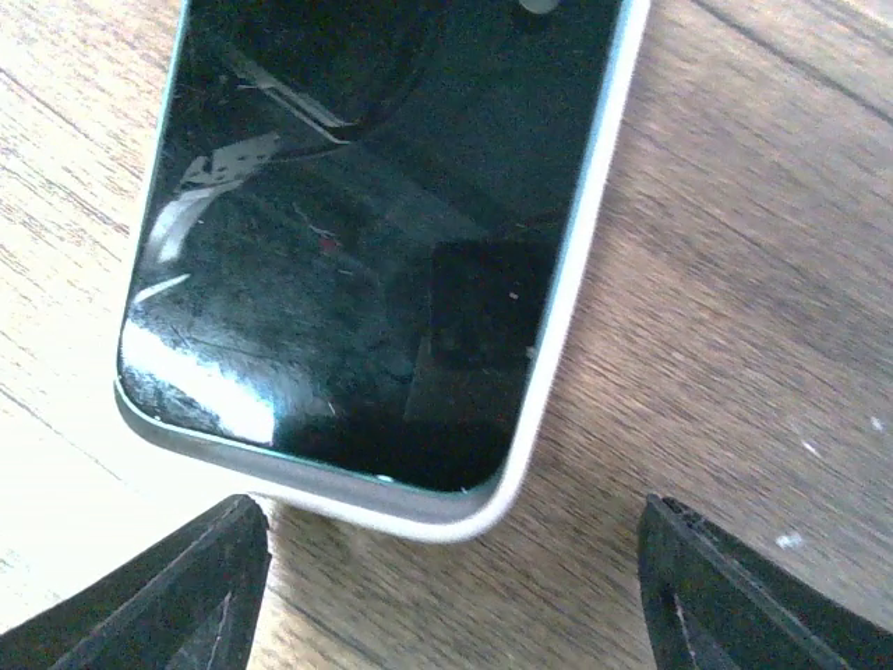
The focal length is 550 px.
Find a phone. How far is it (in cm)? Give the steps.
Position in the image: (380, 173)
Edges: (149, 177), (579, 281)
Span in the image = √((579 − 149)² + (281 − 177)²) = 442 px
Real span ≈ 7.8 cm
Distance from the camera = focal length × real span / span in the image = 550 × 7.8 / 442 = 9.7 cm
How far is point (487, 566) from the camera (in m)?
0.101
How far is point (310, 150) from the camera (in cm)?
9.4
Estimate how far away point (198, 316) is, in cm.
9.4
